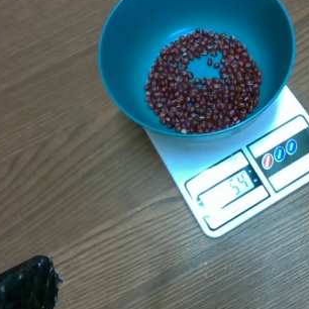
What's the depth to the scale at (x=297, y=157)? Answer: ~308 millimeters.
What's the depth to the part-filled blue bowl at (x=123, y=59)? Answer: ~320 millimeters.
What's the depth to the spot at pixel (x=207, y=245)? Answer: ~321 millimeters.
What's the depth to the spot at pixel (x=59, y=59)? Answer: ~432 millimeters.
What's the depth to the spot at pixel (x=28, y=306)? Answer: ~90 millimeters.
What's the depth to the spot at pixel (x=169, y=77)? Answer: ~338 millimeters.
